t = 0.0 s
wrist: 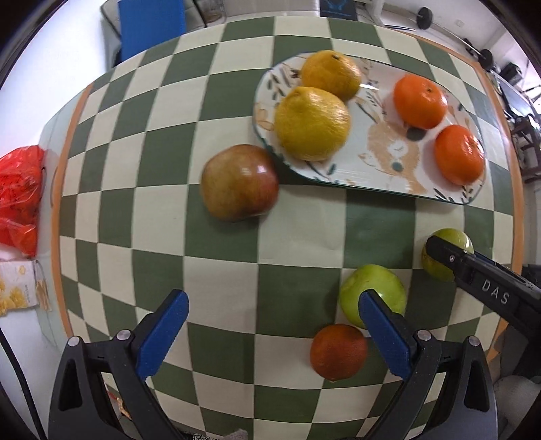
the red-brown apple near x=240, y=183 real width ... 57 mm.
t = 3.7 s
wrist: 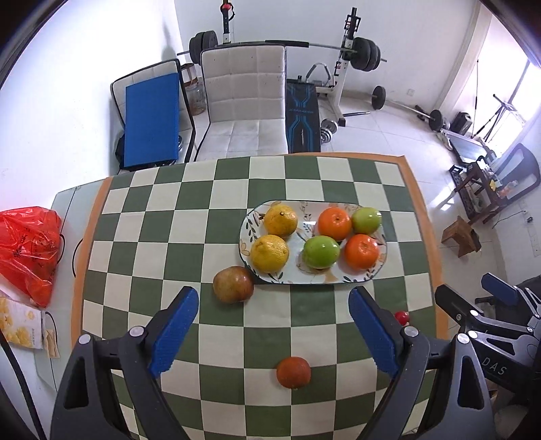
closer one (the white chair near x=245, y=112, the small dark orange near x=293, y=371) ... The small dark orange.
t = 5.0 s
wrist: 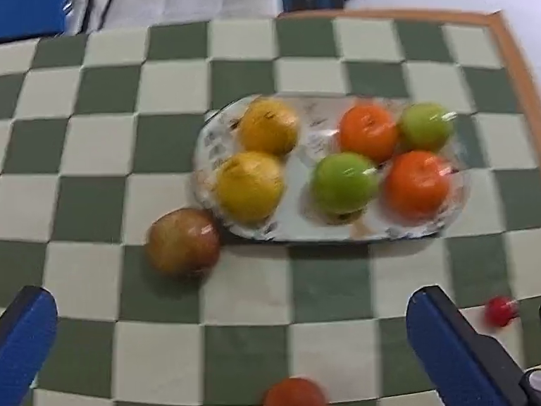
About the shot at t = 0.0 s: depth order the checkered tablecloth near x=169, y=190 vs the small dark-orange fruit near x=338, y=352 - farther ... The checkered tablecloth.
